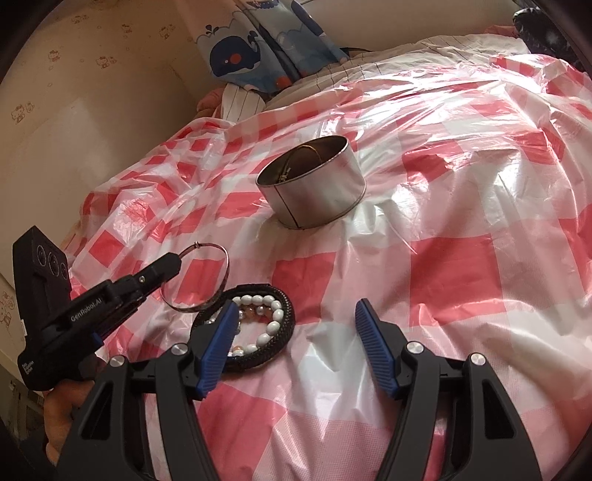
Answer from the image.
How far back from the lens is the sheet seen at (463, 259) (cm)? Looks like 10.4cm.
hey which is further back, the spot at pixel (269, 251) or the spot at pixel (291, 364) The spot at pixel (269, 251) is the farther one.
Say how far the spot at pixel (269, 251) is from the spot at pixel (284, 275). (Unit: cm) I'd say 3.6cm.
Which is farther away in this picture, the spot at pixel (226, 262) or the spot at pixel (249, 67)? The farther one is the spot at pixel (249, 67).
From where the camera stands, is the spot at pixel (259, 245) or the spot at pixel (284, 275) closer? The spot at pixel (284, 275), by the look of it.
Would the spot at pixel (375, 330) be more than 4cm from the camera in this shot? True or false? True.
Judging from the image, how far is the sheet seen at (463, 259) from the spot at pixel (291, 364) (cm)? Around 11.6cm, point to point.
